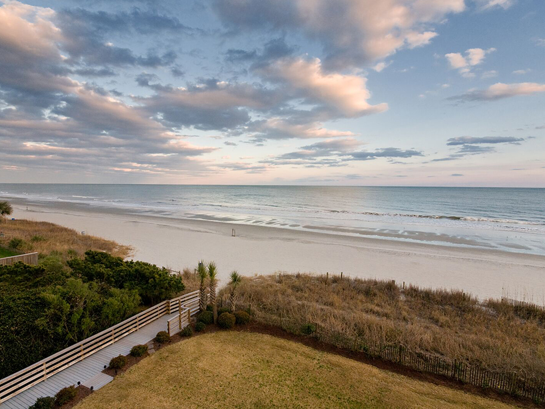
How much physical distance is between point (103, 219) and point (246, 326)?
52.5m

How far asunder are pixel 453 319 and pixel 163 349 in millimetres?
17228

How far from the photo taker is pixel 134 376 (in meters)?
11.3

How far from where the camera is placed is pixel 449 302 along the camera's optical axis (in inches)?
811

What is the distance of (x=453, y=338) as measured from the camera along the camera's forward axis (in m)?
15.1

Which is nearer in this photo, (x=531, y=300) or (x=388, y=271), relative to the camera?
(x=531, y=300)

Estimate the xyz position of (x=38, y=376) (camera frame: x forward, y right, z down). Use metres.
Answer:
(10.60, -9.09, 6.70)

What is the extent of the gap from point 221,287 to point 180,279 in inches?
200

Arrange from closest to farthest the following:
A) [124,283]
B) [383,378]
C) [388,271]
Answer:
[383,378] → [124,283] → [388,271]

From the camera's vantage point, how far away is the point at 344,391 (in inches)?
440

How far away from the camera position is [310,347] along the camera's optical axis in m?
14.4

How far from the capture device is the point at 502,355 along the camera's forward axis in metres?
13.3

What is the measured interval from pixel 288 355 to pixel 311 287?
30.9 ft

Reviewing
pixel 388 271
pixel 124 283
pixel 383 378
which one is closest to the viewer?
pixel 383 378

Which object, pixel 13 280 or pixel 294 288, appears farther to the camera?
pixel 294 288

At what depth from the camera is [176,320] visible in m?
15.9

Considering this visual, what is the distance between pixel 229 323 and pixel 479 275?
2434cm

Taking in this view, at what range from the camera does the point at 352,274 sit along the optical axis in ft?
87.6

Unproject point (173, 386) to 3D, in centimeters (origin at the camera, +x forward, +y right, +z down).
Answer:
(1084, -385, 707)

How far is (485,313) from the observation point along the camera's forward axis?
18943 millimetres

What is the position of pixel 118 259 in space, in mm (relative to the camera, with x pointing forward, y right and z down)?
(19987, -11128, 3990)

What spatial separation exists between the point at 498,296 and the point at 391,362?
48.0 feet

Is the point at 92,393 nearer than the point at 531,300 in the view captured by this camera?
Yes
